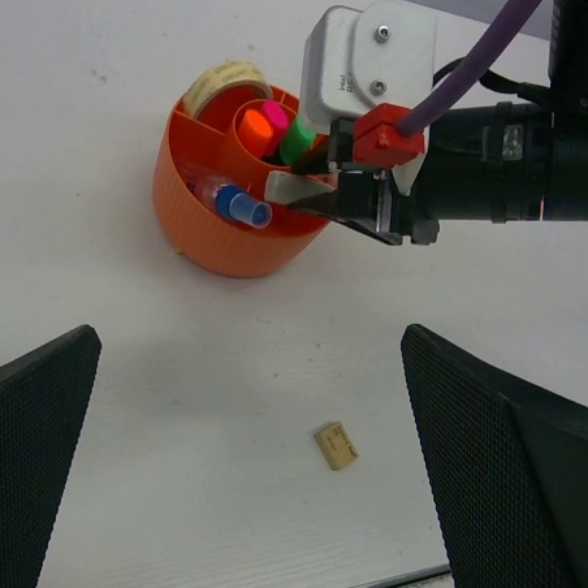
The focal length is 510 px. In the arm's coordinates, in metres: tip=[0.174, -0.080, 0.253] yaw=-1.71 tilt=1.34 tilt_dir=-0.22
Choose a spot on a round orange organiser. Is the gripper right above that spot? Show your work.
Round orange organiser: at (202, 146)
Spot straight below the gripper: (138, 471)
Gap right in the image ≈ 0.012 m
Gap up in the image ≈ 0.227 m
Image right, in the arm's axes = (cos(yaw), sin(yaw)) = (cos(-1.71), sin(-1.71)) = (-0.139, -0.990)
Image up, in the arm's axes = (-sin(yaw), cos(yaw)) = (0.990, -0.139)
Move = gap right · image right + gap up · image up = 0.012 · (-0.139, -0.990) + 0.227 · (0.990, -0.139) = (0.223, -0.043) m
Goal = tip + move = (0.174, -0.080) + (0.223, -0.043) = (0.397, -0.123) m
Length of the move = √(0.223² + (-0.043)²) = 0.227 m
Lined up (within 0.02 m)? 0.227 ≥ 0.02, so no
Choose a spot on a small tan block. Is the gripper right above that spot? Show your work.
Small tan block: at (337, 448)
Spot straight below the gripper: (138, 471)
Gap right in the image ≈ 0.152 m
Gap up in the image ≈ 0.021 m
Image right, in the arm's axes = (cos(yaw), sin(yaw)) = (cos(-1.71), sin(-1.71)) = (-0.139, -0.990)
Image up, in the arm's axes = (-sin(yaw), cos(yaw)) = (0.990, -0.139)
Move = gap right · image right + gap up · image up = 0.152 · (-0.139, -0.990) + 0.021 · (0.990, -0.139) = (0.000, -0.153) m
Goal = tip + move = (0.174, -0.080) + (0.000, -0.153) = (0.174, -0.233) m
Length of the move = √(0.000² + (-0.153)²) = 0.153 m
Lined up (within 0.02 m)? 0.153 ≥ 0.02, so no
